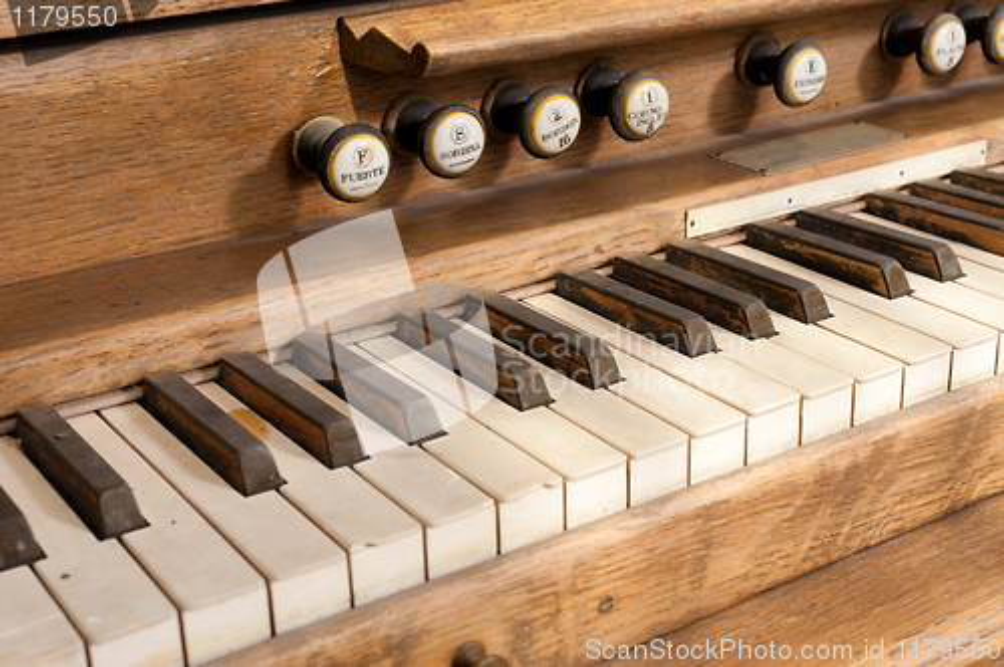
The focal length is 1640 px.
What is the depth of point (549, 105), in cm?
67.5
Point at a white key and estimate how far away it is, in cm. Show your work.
Position in the image: (703, 376)
Opposite edges: (541, 296), (798, 430)
Span in the image = √((798 - 541)² + (430 - 296)²) = 290 px
Real span ≈ 10.6 cm
Distance = focal length · real span / span in the image = 1640 · 10.6 / 290 = 59.9 cm
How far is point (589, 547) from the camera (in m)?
0.561
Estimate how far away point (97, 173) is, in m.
0.624
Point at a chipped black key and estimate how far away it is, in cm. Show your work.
Position in the image: (637, 312)
Opposite edges: (559, 276), (715, 348)
Span in the image = √((715 - 559)² + (348 - 276)²) = 172 px
Real span ≈ 6.8 cm
Distance = focal length · real span / span in the image = 1640 · 6.8 / 172 = 64.8 cm
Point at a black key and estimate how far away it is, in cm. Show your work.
Position in the image: (832, 258)
Opposite edges: (747, 228), (910, 290)
Span in the image = √((910 - 747)² + (290 - 228)²) = 174 px
Real span ≈ 7.4 cm
Distance = focal length · real span / span in the image = 1640 · 7.4 / 174 = 69.7 cm
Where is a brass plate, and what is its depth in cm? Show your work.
Position in the image: (812, 147)
Opposite edges: (715, 157), (906, 135)
Span in the image = √((906 - 715)² + (157 - 135)²) = 192 px
Real span ≈ 8.9 cm
Distance = focal length · real span / span in the image = 1640 · 8.9 / 192 = 76.0 cm
